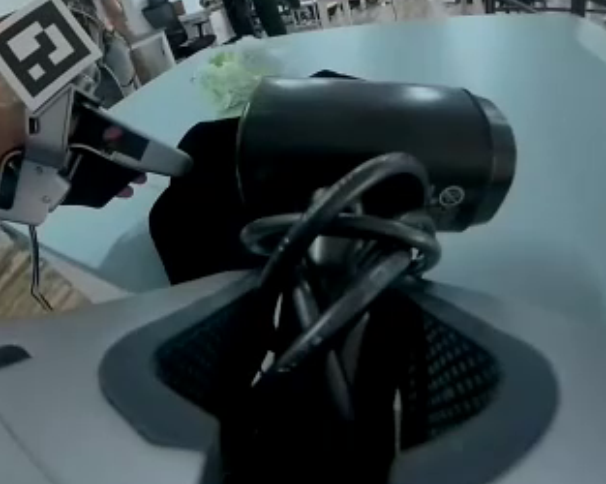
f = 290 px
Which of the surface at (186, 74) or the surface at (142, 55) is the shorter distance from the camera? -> surface at (186, 74)
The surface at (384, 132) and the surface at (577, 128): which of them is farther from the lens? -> surface at (577, 128)
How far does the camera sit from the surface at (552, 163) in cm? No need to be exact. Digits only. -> 21
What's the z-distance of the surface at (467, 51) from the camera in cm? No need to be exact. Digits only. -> 39
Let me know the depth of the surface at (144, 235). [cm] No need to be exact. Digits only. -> 28
